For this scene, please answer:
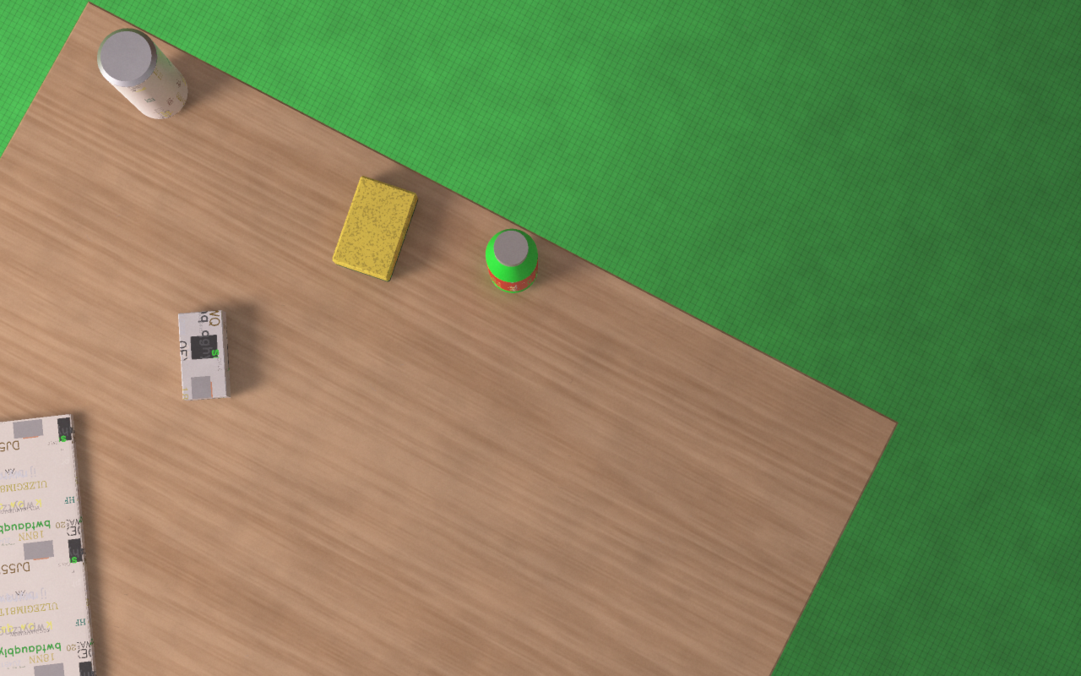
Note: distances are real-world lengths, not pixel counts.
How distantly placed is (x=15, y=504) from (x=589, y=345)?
1.830 ft

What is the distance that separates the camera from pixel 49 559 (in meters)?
1.50

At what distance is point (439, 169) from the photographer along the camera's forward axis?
7.519 ft

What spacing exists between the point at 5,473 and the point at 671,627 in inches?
25.20

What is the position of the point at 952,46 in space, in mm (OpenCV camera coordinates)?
(590, -417, 2309)

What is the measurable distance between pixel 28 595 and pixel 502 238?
55.9 centimetres

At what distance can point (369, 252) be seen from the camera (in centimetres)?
151.3

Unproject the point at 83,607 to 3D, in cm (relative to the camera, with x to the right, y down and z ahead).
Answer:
(-42.5, 25.1, 149.8)

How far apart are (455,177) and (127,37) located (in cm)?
90.5

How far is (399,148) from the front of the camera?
90.33 inches

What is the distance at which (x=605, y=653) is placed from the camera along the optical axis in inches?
59.21

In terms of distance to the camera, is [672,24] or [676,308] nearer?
[676,308]

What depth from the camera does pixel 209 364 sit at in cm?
150.7

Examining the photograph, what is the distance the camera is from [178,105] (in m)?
1.53

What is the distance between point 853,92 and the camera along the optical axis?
7.554 feet

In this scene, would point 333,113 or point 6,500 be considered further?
point 333,113

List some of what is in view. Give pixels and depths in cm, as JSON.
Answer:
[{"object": "sponge", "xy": [375, 228], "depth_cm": 151.5}, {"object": "bottle", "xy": [512, 260], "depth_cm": 139.9}]

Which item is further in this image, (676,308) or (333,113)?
(333,113)
